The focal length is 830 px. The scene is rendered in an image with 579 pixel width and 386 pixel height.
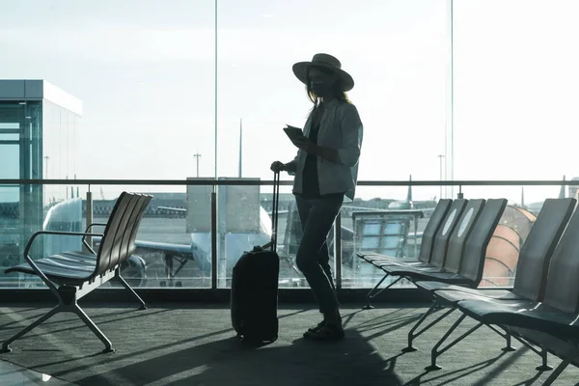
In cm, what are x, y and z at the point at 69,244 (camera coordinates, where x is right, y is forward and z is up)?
(-160, 608, -38)

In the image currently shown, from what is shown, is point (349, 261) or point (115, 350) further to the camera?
point (349, 261)

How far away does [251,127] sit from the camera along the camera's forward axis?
8.47 m

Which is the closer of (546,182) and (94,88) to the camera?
(546,182)

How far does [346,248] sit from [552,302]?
2994mm

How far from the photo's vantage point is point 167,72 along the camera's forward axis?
8.85m

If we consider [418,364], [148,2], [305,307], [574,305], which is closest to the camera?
[574,305]

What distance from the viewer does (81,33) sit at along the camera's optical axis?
346 inches

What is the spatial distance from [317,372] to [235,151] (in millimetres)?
4809

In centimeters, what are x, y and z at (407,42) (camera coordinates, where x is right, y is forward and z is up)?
(125, 880, 158)

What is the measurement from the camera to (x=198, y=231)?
6.17 metres

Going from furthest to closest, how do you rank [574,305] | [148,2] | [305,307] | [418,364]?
[148,2], [305,307], [418,364], [574,305]

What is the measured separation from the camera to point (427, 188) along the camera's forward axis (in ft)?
20.2

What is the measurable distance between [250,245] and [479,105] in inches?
138

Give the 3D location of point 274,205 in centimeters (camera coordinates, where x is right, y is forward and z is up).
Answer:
(-8, 472, -7)

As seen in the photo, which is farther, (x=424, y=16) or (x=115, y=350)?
(x=424, y=16)

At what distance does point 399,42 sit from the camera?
8.84 meters

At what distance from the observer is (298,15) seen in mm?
8555

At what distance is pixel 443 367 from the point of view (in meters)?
3.66

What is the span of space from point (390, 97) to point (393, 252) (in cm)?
329

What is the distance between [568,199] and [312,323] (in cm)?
212

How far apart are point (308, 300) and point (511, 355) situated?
2.24 metres

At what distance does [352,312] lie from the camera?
546 cm
